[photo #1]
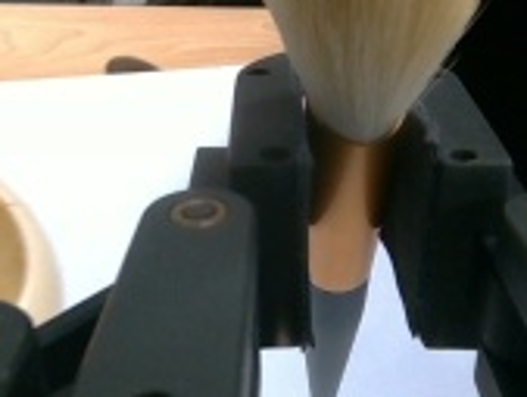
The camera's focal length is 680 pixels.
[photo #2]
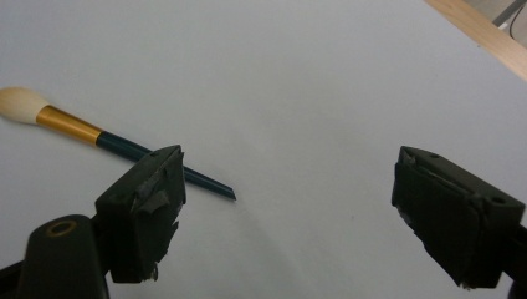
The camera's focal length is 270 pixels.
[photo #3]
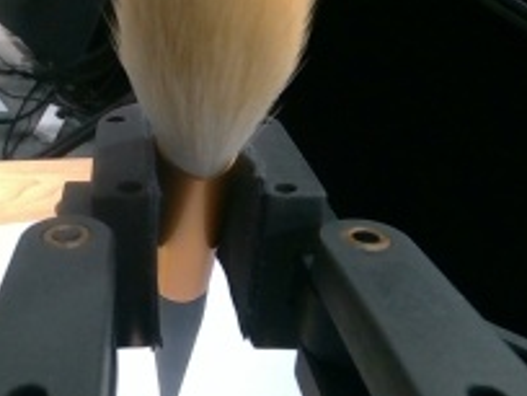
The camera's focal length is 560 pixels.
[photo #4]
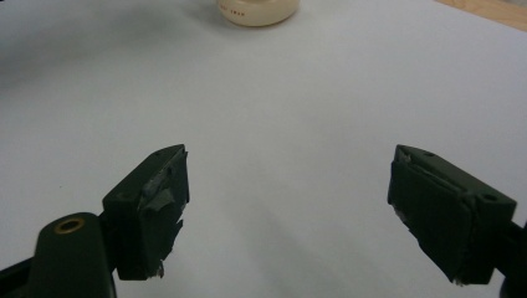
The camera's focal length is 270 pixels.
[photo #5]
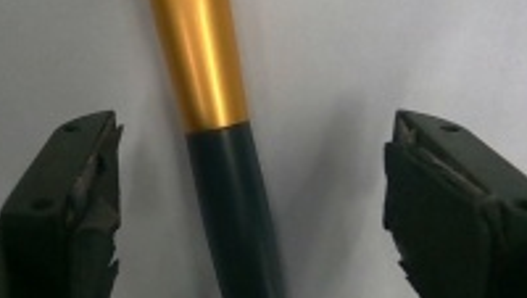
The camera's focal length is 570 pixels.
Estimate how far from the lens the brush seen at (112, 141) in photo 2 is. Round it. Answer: It's about 18 centimeters away.
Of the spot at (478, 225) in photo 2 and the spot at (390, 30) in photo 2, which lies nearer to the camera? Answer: The spot at (478, 225) in photo 2 is nearer the lens.
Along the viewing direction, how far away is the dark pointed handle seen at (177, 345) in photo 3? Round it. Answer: Around 13 centimeters.
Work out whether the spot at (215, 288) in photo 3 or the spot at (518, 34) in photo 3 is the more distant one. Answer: The spot at (518, 34) in photo 3 is further.
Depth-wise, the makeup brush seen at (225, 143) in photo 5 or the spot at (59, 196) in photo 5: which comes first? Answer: The spot at (59, 196) in photo 5 is closest.
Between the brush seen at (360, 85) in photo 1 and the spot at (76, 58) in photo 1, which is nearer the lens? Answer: Should be the brush seen at (360, 85) in photo 1.
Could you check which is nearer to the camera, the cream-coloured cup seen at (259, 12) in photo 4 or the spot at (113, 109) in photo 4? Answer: The spot at (113, 109) in photo 4 is in front.
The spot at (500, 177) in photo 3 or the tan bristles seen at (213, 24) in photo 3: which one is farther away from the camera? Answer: The spot at (500, 177) in photo 3 lies farther out.
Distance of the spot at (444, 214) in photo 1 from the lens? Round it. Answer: It's about 9 centimeters away.
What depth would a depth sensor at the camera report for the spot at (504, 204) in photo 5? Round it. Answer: Roughly 7 centimeters from the viewpoint.
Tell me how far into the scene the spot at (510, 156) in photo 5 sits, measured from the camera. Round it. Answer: Depth: 13 centimeters.
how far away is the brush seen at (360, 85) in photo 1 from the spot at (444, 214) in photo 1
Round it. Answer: Best guess: 2 centimeters.
